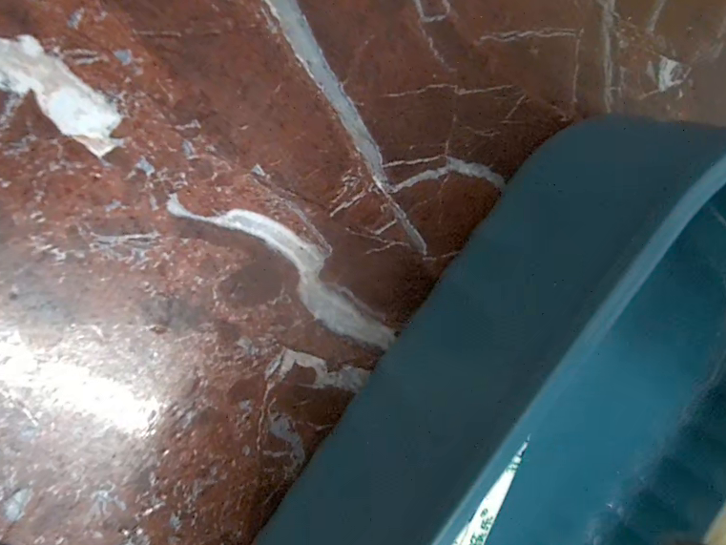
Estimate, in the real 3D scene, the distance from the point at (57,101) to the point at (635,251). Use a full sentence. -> The straight-line distance between the point at (57,101) and the point at (635,251) is 0.125 meters.
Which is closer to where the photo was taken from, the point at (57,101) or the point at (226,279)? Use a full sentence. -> Looking at the point at (57,101) and the point at (226,279), the camera sits closer to the point at (57,101).
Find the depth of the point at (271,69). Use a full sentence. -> Measured from the camera, the point at (271,69) is 0.152 meters away.
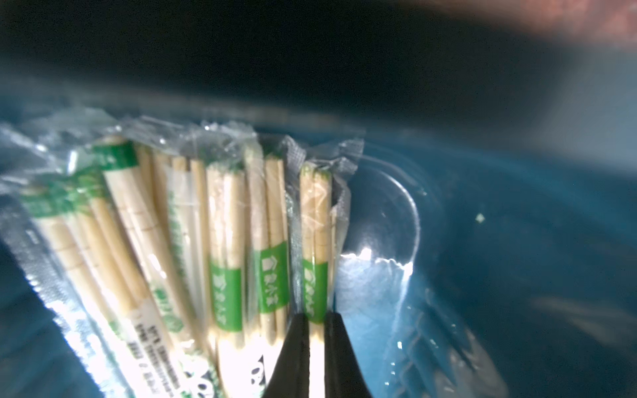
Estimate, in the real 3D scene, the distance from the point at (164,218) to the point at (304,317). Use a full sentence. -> The straight-line distance between the point at (164,218) and the point at (304,317) is 0.061 meters.
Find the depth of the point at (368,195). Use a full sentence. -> Measured from the camera, the point at (368,195) is 0.083 meters away.
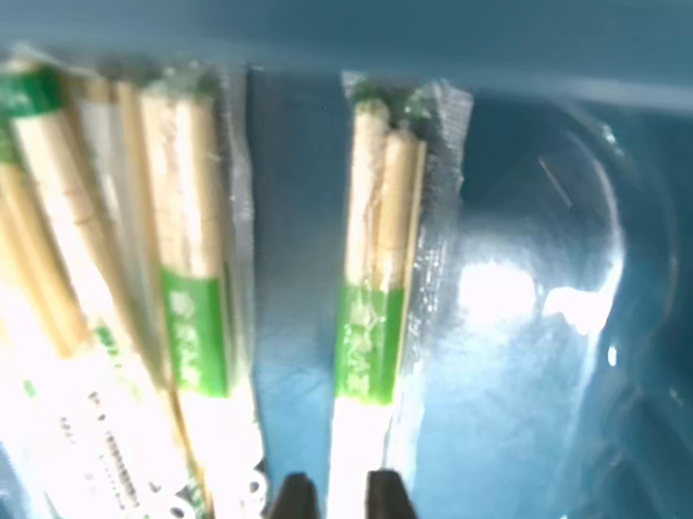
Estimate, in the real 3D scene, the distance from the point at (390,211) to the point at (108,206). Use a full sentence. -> The straight-line distance between the point at (390,211) and the point at (108,206) is 0.050 meters.
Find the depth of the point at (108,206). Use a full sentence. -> Measured from the camera, the point at (108,206) is 0.093 meters away.
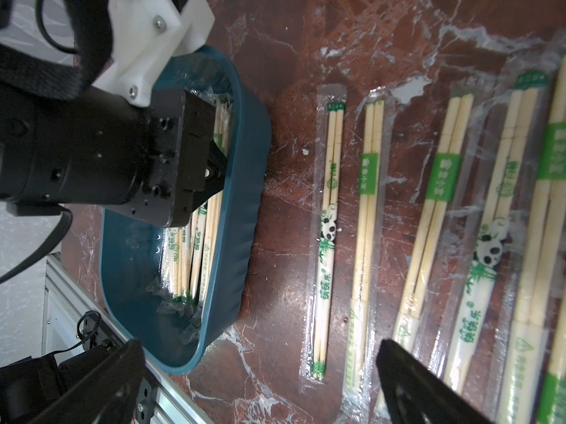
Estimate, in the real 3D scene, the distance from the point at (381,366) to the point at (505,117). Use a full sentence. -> The straight-line distance between the point at (381,366) and the point at (505,117) is 0.144 meters.
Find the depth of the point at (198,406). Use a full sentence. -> Measured from the camera, the point at (198,406) is 0.267 meters away.
